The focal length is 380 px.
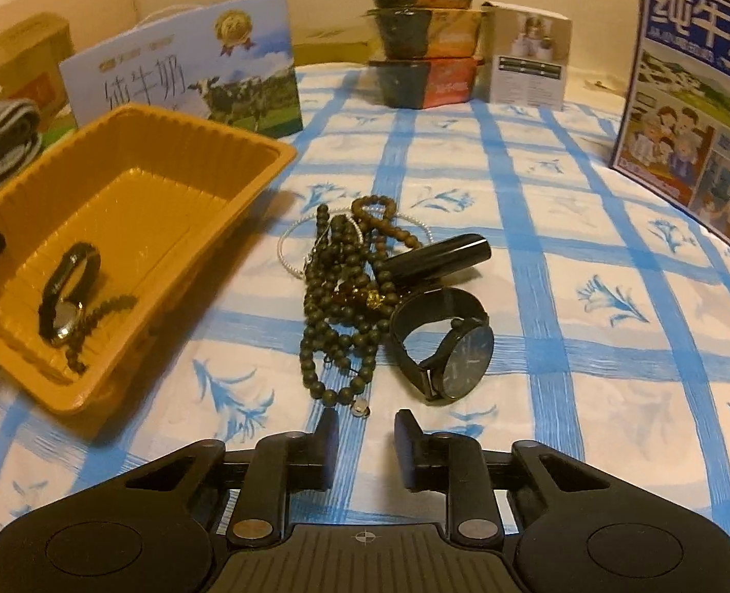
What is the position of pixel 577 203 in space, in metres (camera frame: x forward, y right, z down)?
(0.333, 0.210, -0.096)

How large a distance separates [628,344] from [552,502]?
0.670ft

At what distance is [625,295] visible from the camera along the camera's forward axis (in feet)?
0.785

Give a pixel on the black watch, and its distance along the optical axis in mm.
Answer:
[448,346], 174 mm

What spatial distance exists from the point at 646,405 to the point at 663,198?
326mm

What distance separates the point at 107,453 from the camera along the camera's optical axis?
0.167m

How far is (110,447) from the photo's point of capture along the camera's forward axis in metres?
0.169

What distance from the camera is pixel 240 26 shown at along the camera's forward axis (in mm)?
350

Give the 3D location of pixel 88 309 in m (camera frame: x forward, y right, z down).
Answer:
(0.237, -0.210, 0.006)

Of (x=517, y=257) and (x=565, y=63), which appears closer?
(x=517, y=257)

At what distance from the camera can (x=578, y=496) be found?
0.190ft

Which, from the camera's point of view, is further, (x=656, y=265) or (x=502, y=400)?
(x=656, y=265)

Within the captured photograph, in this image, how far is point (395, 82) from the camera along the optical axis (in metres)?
0.524

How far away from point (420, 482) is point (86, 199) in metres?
0.410

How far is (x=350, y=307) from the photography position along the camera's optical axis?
22.9cm

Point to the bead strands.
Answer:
(338, 305)

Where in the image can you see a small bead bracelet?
(91, 326)

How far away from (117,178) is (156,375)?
262 millimetres

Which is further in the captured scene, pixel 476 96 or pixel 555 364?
pixel 476 96

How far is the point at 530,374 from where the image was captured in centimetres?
19.8

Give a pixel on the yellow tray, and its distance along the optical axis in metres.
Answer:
(242, 141), 0.305 metres
